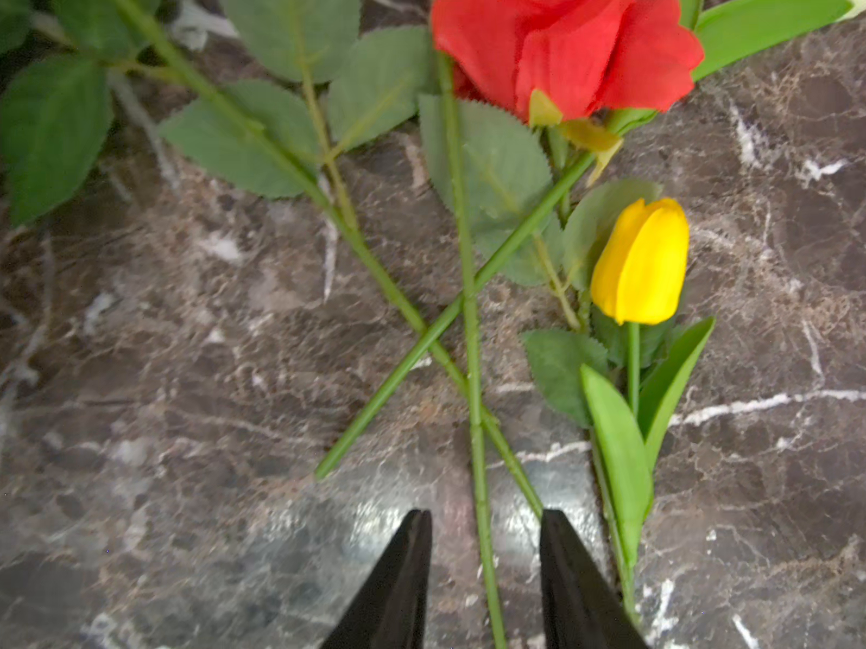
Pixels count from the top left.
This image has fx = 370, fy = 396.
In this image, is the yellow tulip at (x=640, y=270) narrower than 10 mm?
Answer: no
